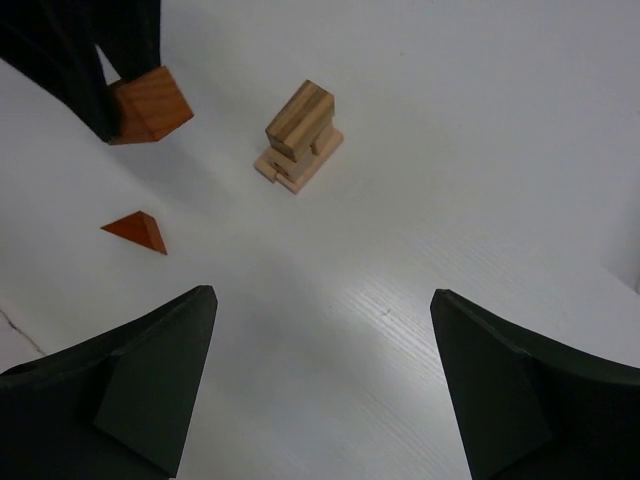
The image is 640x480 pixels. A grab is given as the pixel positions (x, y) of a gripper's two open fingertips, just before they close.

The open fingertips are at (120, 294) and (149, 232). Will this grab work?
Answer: No

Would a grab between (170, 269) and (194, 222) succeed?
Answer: No

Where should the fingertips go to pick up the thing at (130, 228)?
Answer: [[134, 254], [157, 207]]

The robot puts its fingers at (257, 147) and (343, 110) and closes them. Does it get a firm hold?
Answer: Yes

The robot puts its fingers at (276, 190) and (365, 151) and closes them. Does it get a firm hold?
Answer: No

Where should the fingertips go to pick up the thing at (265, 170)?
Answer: [[270, 109], [327, 163]]

